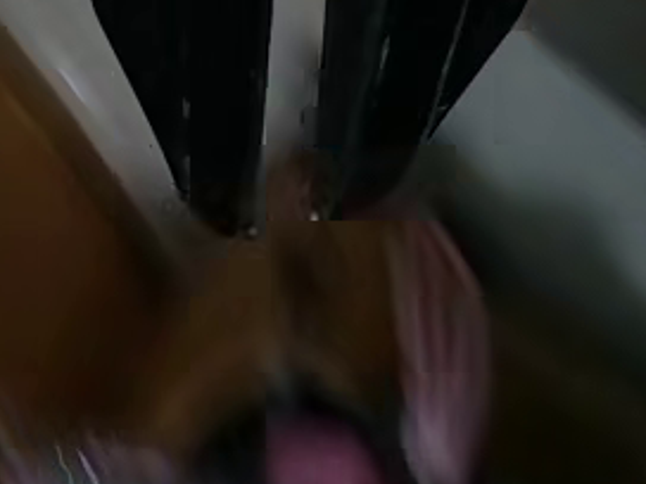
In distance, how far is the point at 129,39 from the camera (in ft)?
0.267

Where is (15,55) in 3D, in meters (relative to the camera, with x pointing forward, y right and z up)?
(0.871, -0.286, 0.174)

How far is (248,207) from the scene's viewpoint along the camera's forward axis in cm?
9.8

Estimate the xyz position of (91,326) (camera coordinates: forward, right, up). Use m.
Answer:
(0.832, -0.209, -0.075)

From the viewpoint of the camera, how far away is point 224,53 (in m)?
0.081

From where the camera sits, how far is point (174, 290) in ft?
3.057

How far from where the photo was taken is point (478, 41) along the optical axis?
0.085m

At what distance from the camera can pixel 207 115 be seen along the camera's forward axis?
86mm

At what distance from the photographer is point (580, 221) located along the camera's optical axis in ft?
3.126

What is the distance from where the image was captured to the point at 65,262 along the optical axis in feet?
2.762

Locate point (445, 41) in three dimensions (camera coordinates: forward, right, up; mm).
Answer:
(83, 10, 17)

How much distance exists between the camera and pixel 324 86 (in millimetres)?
102
